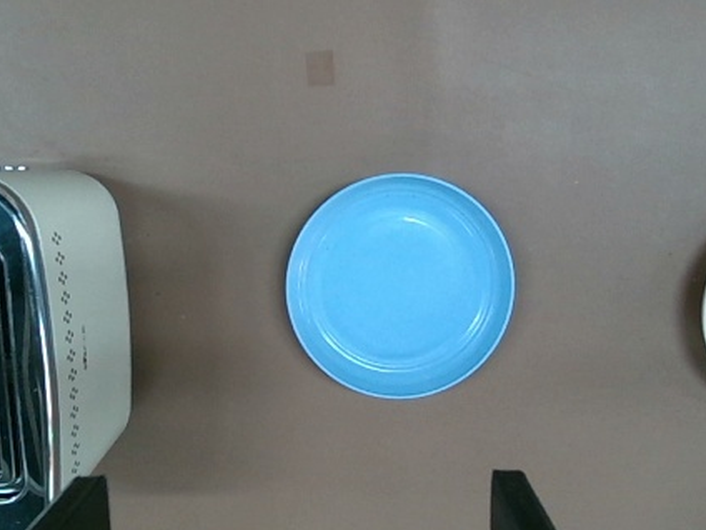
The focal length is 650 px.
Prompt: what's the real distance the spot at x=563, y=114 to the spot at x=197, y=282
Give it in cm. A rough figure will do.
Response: roughly 36 cm

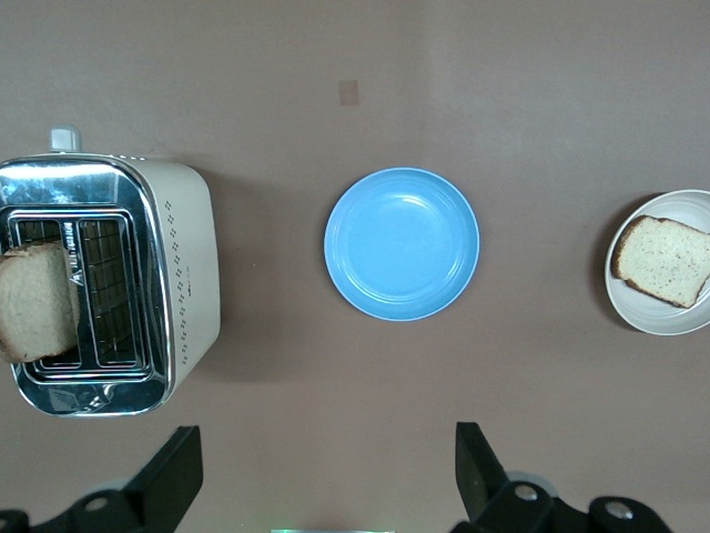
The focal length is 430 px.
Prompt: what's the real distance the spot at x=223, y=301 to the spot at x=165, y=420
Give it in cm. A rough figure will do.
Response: roughly 20 cm

